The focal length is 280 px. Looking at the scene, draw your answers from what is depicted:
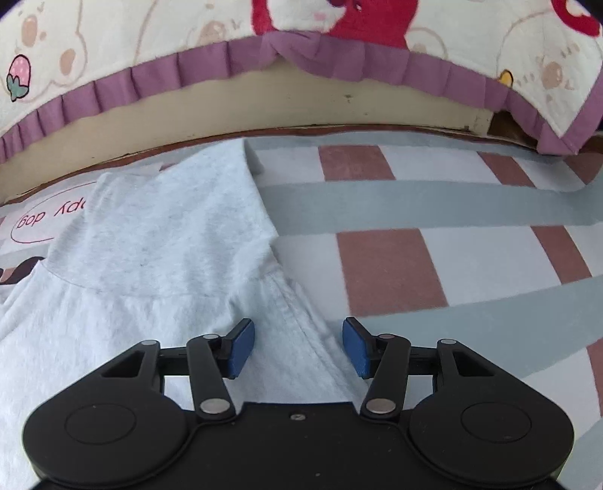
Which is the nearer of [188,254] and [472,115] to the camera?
[188,254]

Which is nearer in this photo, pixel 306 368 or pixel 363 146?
pixel 306 368

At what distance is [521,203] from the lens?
0.230 meters

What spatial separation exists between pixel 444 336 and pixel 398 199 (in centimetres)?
12.7

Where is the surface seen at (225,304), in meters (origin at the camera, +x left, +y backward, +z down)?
(0.041, -0.160, 0.026)

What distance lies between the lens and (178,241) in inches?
7.69

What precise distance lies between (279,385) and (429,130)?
34.5cm

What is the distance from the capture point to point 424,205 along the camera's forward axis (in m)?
0.229

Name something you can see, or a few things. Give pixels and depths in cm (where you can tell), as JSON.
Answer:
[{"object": "pale grey T-shirt", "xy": [150, 271], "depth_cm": 18.4}, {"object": "checked sheet", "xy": [433, 226], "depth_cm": 21.4}, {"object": "cream quilt", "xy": [113, 34]}, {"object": "beige panel", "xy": [339, 109], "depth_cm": 30.2}]

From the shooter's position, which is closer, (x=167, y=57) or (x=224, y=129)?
(x=167, y=57)

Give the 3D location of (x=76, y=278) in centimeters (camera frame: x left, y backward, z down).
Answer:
(18.7, -18.7, 1.5)

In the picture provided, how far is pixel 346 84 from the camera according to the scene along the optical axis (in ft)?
0.903

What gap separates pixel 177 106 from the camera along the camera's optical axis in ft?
0.915

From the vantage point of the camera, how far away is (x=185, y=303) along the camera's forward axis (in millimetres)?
163

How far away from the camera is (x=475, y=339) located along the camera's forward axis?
155 millimetres

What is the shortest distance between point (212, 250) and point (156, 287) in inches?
1.84

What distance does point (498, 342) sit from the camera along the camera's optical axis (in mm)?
151

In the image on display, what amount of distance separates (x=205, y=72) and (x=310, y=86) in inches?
4.68
